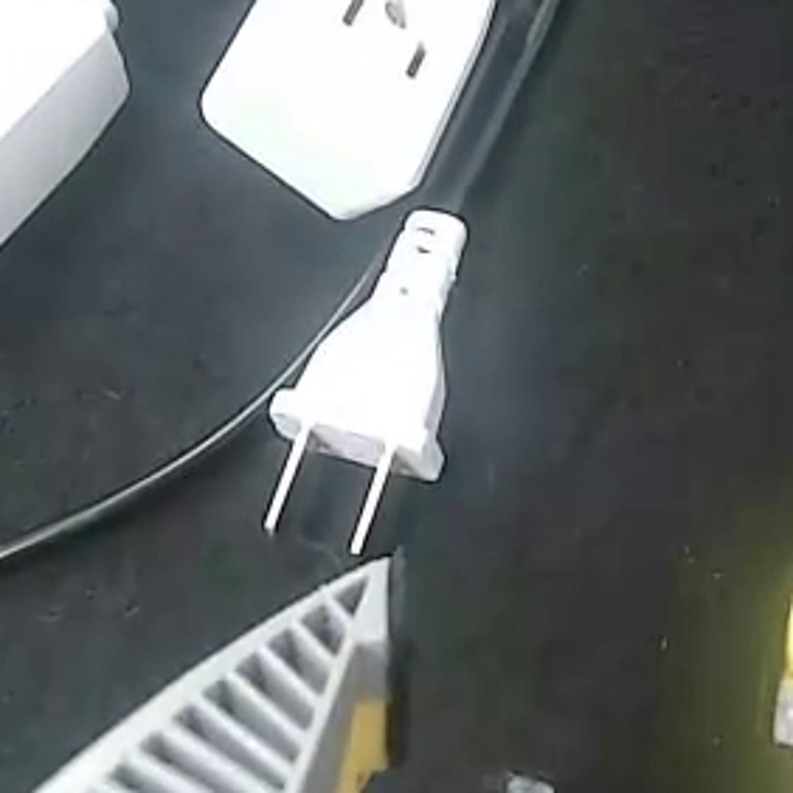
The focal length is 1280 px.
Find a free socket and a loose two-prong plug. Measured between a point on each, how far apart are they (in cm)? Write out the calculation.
Free socket: at (352, 32), depth: about 18.4 cm
Loose two-prong plug: at (361, 392), depth: about 17.6 cm
Gap in the image plane: about 5.2 cm
Depth gap = 18.4 - 17.6 = 0.8 cm
Straight-line distance = sqrt(gap in the image plane^2 + depth gap^2) = sqrt(5.2^2 + 0.8^2) = 5.3 cm
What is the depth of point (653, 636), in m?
0.174
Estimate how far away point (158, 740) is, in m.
0.096
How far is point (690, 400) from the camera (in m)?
0.188
